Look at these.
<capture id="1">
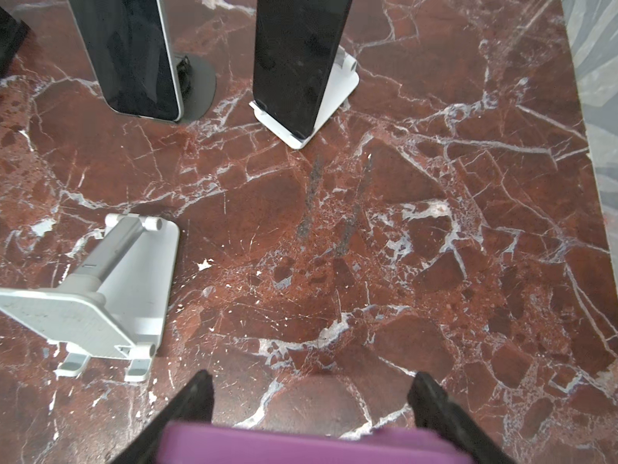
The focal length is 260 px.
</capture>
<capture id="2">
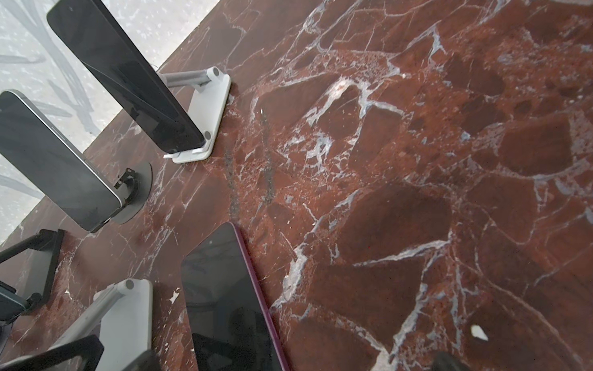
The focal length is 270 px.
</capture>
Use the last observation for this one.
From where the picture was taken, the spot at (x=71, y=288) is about 35.7 centimetres away.
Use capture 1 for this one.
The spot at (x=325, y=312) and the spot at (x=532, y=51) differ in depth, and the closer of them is the spot at (x=325, y=312).
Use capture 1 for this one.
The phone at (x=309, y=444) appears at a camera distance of 5.7 centimetres.
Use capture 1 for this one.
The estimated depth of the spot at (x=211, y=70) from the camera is 29.0 centimetres.
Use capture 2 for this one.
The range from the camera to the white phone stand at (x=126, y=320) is 25.6 centimetres.
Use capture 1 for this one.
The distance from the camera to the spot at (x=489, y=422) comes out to 22.7 centimetres.
